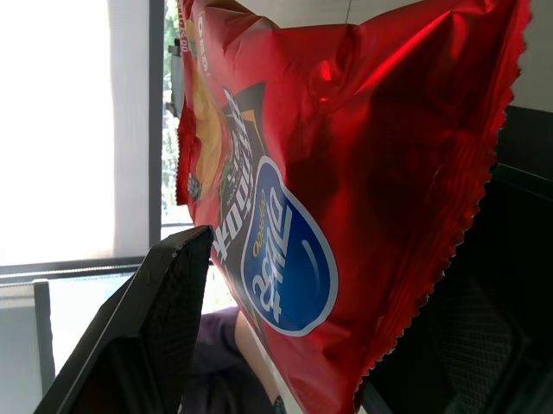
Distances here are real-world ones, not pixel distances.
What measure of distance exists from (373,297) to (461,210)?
0.92 inches

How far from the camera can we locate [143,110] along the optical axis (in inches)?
33.44

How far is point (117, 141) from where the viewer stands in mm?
869

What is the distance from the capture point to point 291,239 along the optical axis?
0.077 meters

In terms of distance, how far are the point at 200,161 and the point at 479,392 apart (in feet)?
0.495

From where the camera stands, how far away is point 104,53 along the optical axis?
0.774 m

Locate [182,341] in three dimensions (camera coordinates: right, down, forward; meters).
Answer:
(-0.021, 0.030, 0.078)

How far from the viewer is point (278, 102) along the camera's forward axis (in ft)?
0.241

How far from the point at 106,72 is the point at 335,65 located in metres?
0.887

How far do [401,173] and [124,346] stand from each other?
0.057 meters

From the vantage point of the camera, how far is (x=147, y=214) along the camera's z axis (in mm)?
982

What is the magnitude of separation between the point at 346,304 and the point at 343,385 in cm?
1.9

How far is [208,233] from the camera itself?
11.3cm

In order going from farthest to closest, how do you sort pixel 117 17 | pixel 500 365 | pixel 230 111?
pixel 117 17, pixel 230 111, pixel 500 365

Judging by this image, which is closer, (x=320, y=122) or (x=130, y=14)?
(x=320, y=122)

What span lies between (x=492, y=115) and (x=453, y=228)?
2.0cm

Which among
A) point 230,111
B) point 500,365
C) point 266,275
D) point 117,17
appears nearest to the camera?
point 500,365

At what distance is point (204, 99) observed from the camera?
157 millimetres

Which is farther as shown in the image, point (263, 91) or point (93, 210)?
point (93, 210)

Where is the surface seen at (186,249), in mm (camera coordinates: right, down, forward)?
(-22, 10, 84)

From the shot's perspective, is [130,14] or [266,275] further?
[130,14]

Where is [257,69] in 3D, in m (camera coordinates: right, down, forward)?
(-0.005, -0.034, 0.084)

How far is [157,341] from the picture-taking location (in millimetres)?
63
